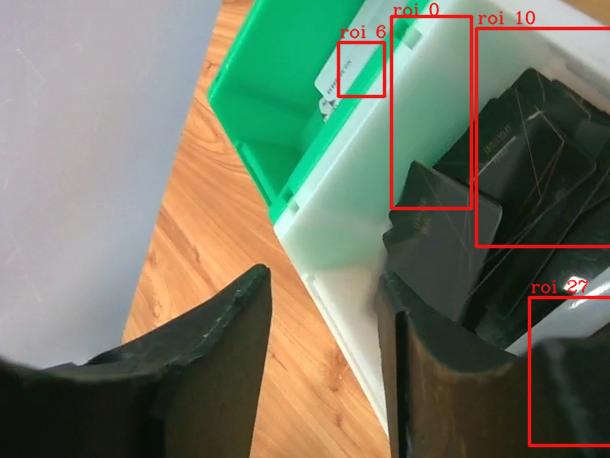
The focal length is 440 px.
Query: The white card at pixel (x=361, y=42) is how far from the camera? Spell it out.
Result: twenty-six centimetres
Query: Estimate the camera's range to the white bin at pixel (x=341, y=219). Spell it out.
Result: twenty-two centimetres
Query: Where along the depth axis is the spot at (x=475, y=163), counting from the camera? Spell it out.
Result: twenty centimetres
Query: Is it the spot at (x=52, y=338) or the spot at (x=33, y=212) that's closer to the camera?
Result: the spot at (x=33, y=212)
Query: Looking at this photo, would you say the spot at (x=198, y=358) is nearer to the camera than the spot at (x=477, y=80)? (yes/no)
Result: yes
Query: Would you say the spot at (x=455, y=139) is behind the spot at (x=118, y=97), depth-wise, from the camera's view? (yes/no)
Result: no
